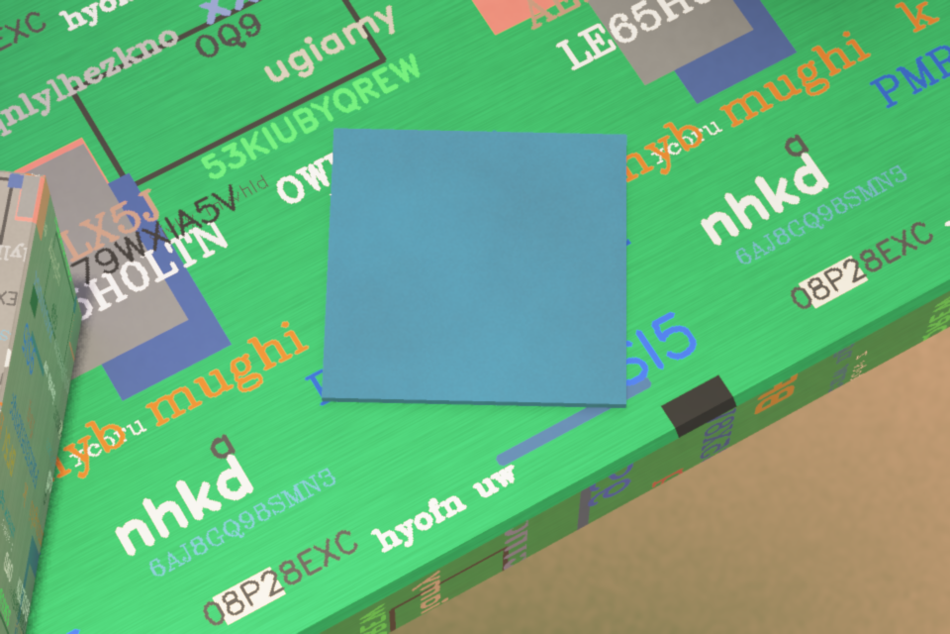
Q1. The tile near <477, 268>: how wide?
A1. 7.2 centimetres

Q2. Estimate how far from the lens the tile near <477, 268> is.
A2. 75.7 centimetres

